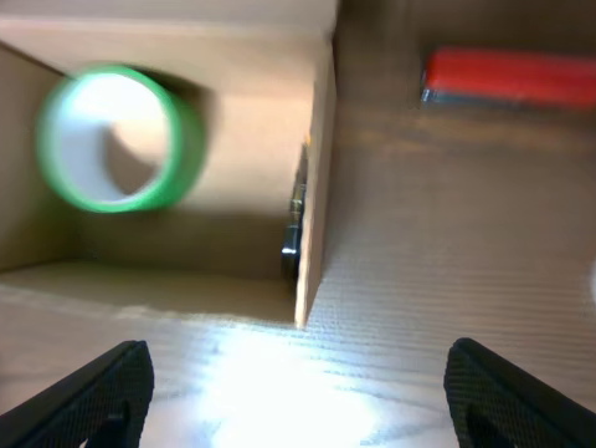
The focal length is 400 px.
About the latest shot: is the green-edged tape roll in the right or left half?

left

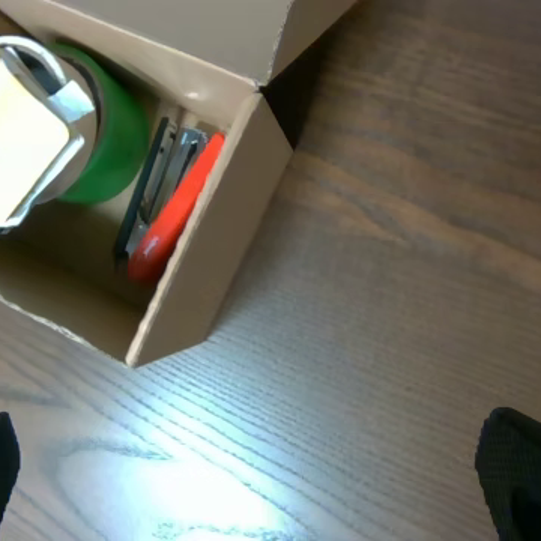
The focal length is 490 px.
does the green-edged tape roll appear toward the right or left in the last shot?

left

